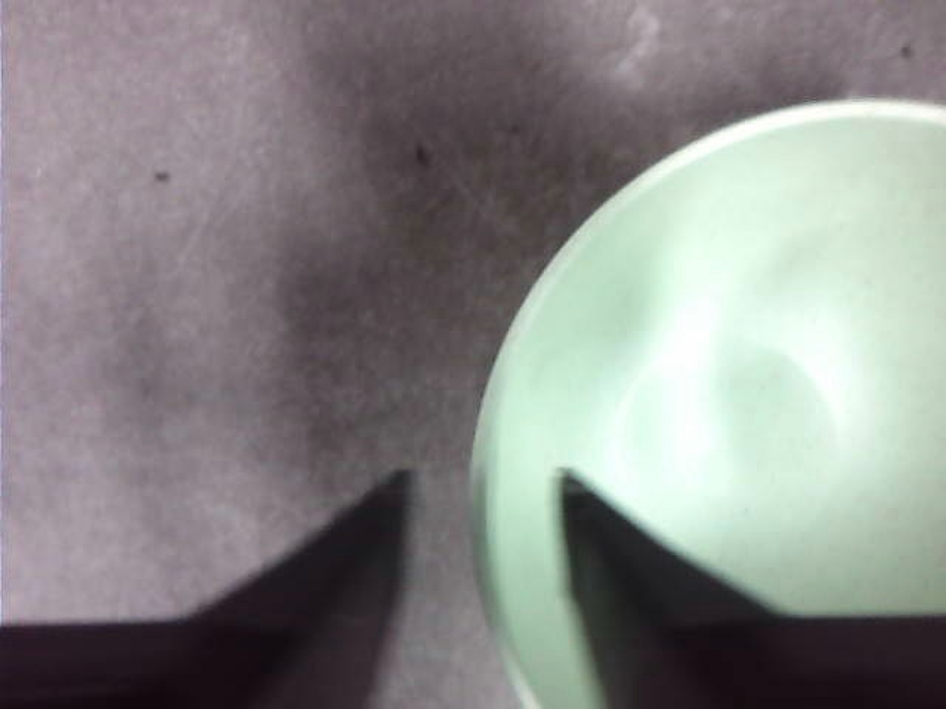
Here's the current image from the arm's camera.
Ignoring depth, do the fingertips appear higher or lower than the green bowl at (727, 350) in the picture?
Lower.
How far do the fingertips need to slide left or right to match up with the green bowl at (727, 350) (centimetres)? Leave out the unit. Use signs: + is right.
+6.8
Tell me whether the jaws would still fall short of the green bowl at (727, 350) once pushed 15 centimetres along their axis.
No.
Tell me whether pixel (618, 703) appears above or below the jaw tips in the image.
Below.
